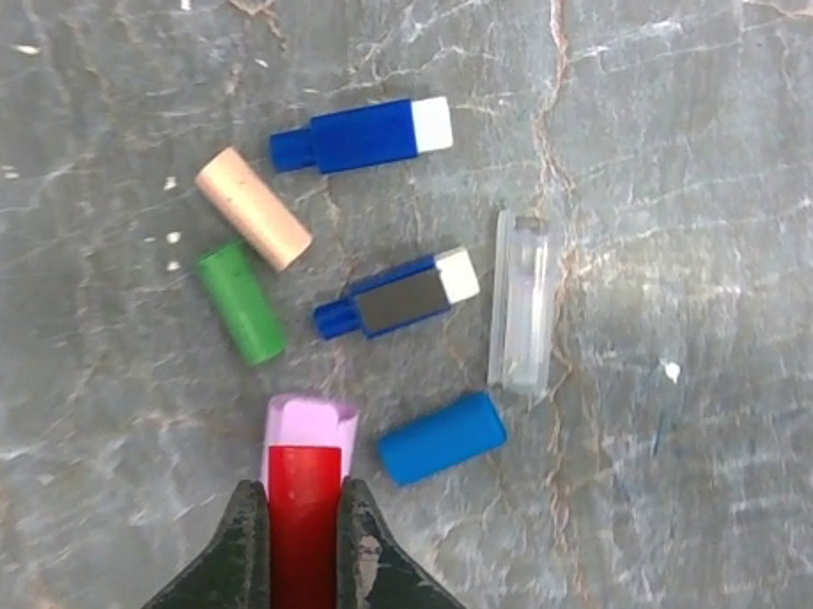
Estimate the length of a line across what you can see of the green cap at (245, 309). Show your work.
True size ≈ 3.0 cm
Edges: (216, 250), (270, 358)
Apparent size = sqrt((270 - 216)^2 + (358 - 250)^2) = 121 px
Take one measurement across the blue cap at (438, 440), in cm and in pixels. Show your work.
True size ≈ 3.2 cm
Edges: (384, 465), (497, 414)
Apparent size = sqrt((497 - 384)^2 + (465 - 414)^2) = 124 px
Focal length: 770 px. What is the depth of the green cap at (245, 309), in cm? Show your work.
Distance from the camera = focal length * true size / apparent size = 770 * 3.0 / 121 = 19.1 cm
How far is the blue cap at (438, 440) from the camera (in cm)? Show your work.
Distance from the camera = focal length * true size / apparent size = 770 * 3.2 / 124 = 19.9 cm
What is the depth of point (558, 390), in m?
0.201
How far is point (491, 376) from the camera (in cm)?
19.6
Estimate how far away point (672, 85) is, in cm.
17.1
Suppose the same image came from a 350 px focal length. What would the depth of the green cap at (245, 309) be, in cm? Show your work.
Distance from the camera = focal length * true size / apparent size = 350 * 3.0 / 121 = 8.7 cm
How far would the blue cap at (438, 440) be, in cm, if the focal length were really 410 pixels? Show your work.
Distance from the camera = focal length * true size / apparent size = 410 * 3.2 / 124 = 10.6 cm
